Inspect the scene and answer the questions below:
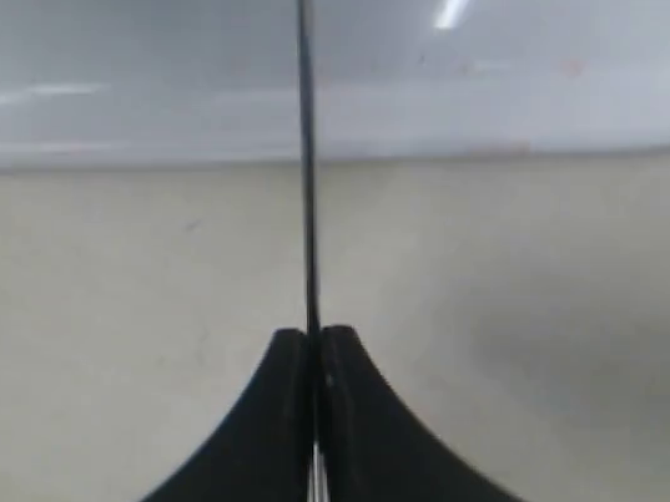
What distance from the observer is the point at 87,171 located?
17.1 centimetres

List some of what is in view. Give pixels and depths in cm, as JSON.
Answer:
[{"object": "skewer", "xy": [305, 125], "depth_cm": 16.3}]

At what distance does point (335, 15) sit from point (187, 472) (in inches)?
4.60

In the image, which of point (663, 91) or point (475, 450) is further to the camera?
point (475, 450)

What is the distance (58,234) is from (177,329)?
0.152 feet

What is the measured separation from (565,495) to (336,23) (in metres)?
0.178

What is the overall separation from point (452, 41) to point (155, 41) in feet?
0.249

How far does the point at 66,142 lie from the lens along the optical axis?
16.0cm

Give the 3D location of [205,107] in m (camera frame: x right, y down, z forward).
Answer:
(-0.034, -0.038, 0.160)

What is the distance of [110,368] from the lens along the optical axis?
201 mm

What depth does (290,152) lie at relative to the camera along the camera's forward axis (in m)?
0.167

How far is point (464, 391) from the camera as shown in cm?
20.5

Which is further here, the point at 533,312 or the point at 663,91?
the point at 533,312

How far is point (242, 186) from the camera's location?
173mm

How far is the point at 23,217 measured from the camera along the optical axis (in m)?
0.177

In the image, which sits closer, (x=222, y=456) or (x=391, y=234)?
(x=222, y=456)

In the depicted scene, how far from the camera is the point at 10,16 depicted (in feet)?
0.499

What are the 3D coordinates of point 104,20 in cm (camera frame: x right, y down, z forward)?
(-5.9, -5.9, 15.2)
